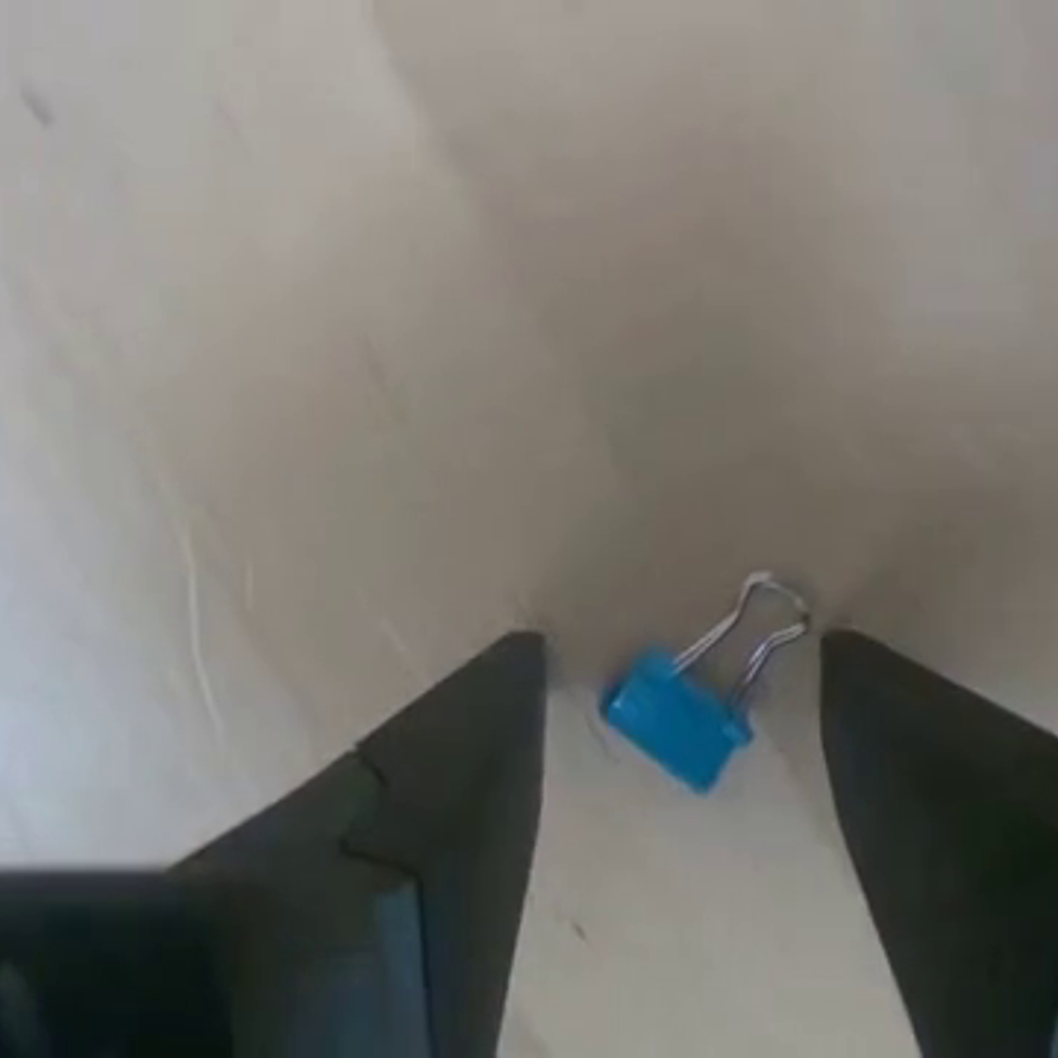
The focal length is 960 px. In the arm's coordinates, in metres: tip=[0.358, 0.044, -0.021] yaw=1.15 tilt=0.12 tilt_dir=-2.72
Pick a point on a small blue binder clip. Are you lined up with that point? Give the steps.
Small blue binder clip: pixel (683, 715)
Going straight down, the gripper lands at: (696, 691)
Offset right in the picture ≈ -0.001 m
Offset up in the picture ≈ 0.003 m
Picture right, in the arm's axes = (cos(yaw), sin(yaw)) = (cos(1.15), sin(1.15)) = (0.408, 0.913)
Picture up, in the arm's axes = (-sin(yaw), cos(yaw)) = (-0.913, 0.408)
Move = offset right * picture right + offset up * picture up = -0.001 * (0.408, 0.913) + 0.003 * (-0.913, 0.408) = (-0.003, 0.000) m
Goal = tip + move = (0.358, 0.044) + (-0.003, 0.000) = (0.355, 0.044) m
Length of the move = sqrt((-0.003)^2 + 0.000^2) = 0.003 m
Lined up (within 0.02 m)? 0.003 < 0.02, so yes
